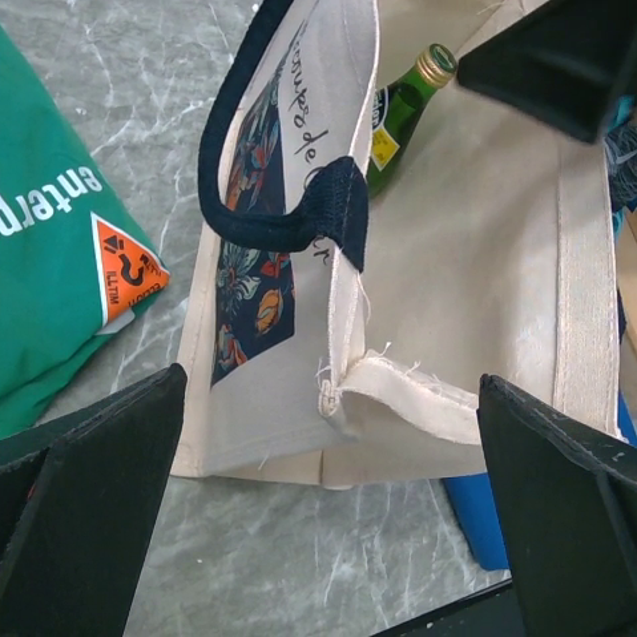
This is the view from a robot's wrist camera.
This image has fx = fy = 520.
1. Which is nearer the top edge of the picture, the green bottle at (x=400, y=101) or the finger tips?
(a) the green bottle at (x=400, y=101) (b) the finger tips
(a) the green bottle at (x=400, y=101)
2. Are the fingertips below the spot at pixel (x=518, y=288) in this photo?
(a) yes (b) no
(a) yes
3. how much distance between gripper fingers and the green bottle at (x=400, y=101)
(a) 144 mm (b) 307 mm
(b) 307 mm
